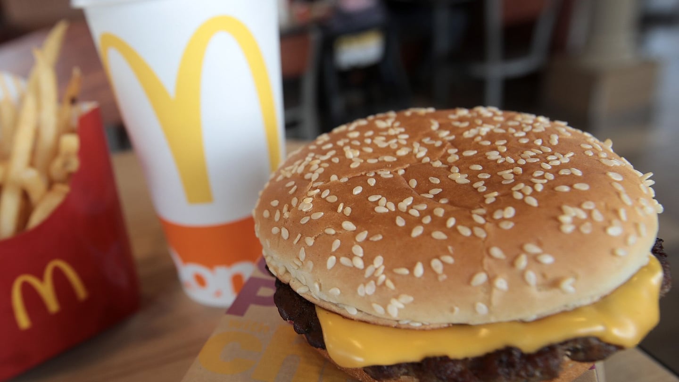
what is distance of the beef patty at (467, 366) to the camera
Roughly 15.9 cm.
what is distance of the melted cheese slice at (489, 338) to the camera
Roughly 15.6 cm.
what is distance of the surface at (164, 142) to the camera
Roughly 20.9 cm.
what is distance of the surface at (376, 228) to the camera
Roughly 16.4 cm.
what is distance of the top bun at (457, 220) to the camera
Roughly 16.1 cm.
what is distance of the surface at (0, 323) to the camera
Roughly 19.5 cm.
